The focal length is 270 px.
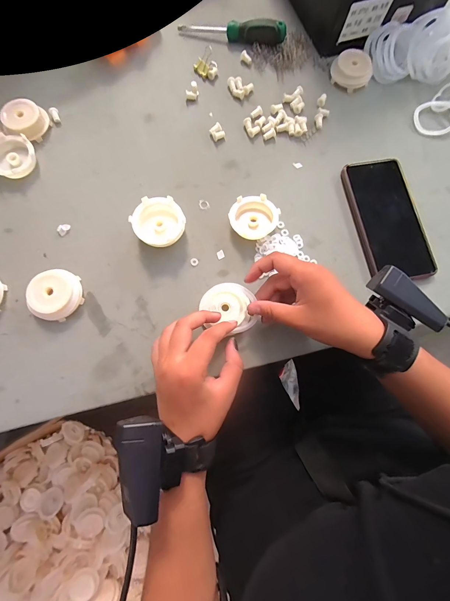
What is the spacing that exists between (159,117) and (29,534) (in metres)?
0.869

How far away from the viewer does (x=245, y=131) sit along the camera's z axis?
37.6cm

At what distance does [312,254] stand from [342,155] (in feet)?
0.538

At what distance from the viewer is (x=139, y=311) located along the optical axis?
0.316m

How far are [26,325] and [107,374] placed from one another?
11.1 cm

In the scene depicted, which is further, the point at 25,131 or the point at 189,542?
the point at 25,131

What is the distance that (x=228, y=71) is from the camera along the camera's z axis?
40.0 centimetres

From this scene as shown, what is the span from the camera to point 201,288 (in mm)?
325

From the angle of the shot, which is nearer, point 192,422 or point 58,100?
point 192,422

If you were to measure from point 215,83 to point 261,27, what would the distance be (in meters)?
0.103

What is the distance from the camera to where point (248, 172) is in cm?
36.6

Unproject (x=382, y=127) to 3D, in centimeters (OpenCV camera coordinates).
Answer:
(23.1, -25.4, 39.4)

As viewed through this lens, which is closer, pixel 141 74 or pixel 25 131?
pixel 25 131

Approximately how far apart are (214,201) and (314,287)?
187mm

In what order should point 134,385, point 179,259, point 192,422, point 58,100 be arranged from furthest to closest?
point 58,100 > point 179,259 > point 134,385 > point 192,422

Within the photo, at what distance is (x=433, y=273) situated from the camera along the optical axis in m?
0.326

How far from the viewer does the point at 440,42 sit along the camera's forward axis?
0.386 m

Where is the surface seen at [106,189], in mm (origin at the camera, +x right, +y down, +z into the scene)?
(-156, -147, 354)

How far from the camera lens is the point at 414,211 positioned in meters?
0.350

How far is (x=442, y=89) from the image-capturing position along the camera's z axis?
1.310 ft

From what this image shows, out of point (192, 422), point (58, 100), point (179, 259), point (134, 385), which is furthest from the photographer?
point (58, 100)

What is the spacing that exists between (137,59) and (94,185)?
21.7cm

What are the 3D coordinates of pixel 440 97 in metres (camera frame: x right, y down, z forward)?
(0.318, -0.298, 0.394)
